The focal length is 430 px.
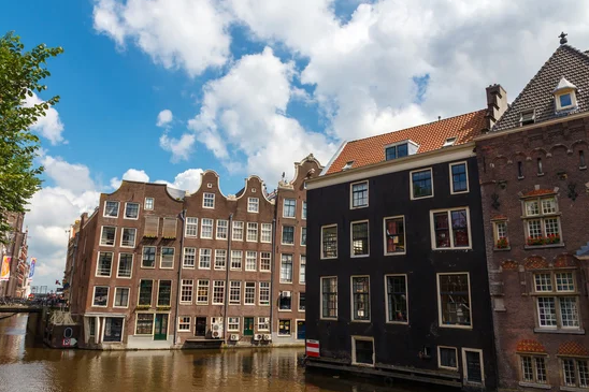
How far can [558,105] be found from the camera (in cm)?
2086

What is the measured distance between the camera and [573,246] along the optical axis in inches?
748

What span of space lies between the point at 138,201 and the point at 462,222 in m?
31.3

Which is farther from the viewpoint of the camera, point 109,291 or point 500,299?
point 109,291

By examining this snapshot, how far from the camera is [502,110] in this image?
2527 centimetres

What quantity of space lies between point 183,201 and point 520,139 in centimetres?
3197

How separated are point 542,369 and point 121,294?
34.4 meters

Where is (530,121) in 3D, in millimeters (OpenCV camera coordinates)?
(11827, -3715, 21596)

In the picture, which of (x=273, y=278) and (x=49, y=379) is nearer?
(x=49, y=379)

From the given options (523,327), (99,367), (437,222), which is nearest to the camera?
(523,327)

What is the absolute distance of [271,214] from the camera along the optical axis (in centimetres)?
4647

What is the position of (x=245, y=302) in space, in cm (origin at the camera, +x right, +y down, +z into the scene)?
(-496, 1079, 4373)

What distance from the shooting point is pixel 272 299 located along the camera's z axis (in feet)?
146

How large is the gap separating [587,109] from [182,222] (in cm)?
3468

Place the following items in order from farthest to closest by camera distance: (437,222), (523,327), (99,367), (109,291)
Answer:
(109,291), (99,367), (437,222), (523,327)

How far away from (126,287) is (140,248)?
376 cm

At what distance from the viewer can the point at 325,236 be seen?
1143 inches

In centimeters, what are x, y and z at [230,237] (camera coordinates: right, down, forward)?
(-659, 432, 4449)

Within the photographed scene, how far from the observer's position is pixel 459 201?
23158 mm

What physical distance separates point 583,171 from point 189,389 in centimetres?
2145

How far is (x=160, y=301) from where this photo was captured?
135 feet

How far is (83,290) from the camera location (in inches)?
1677

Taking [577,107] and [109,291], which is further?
[109,291]
